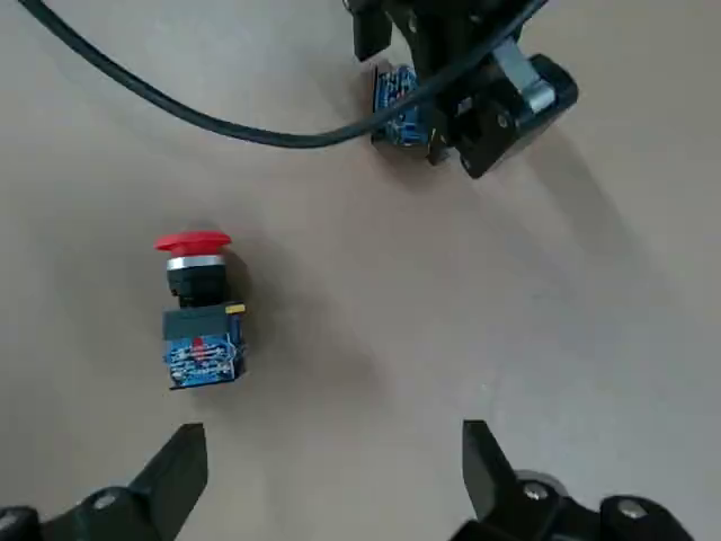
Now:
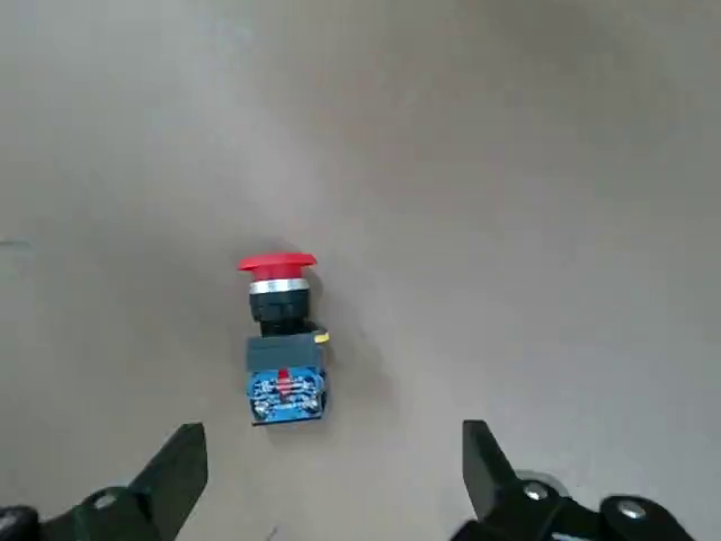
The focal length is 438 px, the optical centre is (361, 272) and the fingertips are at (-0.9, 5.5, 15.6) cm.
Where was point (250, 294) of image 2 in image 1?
[167, 270]
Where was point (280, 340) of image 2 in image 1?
[195, 311]
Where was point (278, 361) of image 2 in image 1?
[194, 330]
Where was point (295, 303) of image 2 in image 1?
[211, 278]
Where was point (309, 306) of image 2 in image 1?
[225, 279]
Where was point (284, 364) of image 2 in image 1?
[199, 333]
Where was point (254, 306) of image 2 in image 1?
[170, 280]
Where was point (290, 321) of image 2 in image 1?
[205, 294]
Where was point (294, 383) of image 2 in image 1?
[208, 350]
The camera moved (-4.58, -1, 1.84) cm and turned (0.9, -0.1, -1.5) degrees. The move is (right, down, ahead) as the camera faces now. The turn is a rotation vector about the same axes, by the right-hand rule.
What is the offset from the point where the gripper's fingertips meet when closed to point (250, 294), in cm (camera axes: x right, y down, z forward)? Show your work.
In image 1: (167, 270)
Lens distortion: small
Corrected for the turn = (167, 270) rotated by (-0.9, 0.1, 1.5) degrees = (168, 272)
Disparity in x = 168 - 250 = -82 px
Pixels from centre = 168 - 361 = -193 px
Depth = (focal length × move right - pixels from centre × move ahead) / disparity = (438 × (-4.58) - (-193) × 1.84) / (-82) = (-2006.04 - (-355.12)) / (-82) = -1650.92 / (-82) = 20.1 cm
Right of the camera = (x - centre x) × depth / focal length = (250 - 361) × 20.1 / 438 = -5.1 cm
Down from the camera = (y - centre y) × depth / focal length = (294 - 272) × 20.1 / 438 = 1.0 cm
Offset = (right, down, depth) - fingertips = (-5.1, 1.0, 20.1) - (-0.9, 5.5, 15.6) = (-4.2, -4.5, 4.5) cm
Between the fingers? no
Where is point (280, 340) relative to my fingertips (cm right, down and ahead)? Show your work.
In image 1: (195, 311)
Lens distortion: small
Corrected for the turn = (195, 311) rotated by (-0.9, 0.1, 1.5) degrees = (195, 314)
Disparity in x = 195 - 280 = -85 px
Pixels from centre = 195 - 361 = -166 px
Depth = (focal length × move right - pixels from centre × move ahead) / disparity = (438 × (-4.58) - (-166) × 1.84) / (-85) = (-2006.04 - (-305.44)) / (-85) = -1700.6 / (-85) = 20.0 cm
Right of the camera = (x - centre x) × depth / focal length = (280 - 361) × 20.0 / 438 = -3.7 cm
Down from the camera = (y - centre y) × depth / focal length = (340 - 272) × 20.0 / 438 = 3.1 cm
Offset = (right, down, depth) - fingertips = (-3.7, 3.1, 20.0) - (-0.9, 5.5, 15.6) = (-2.8, -2.4, 4.4) cm
Between the fingers? no
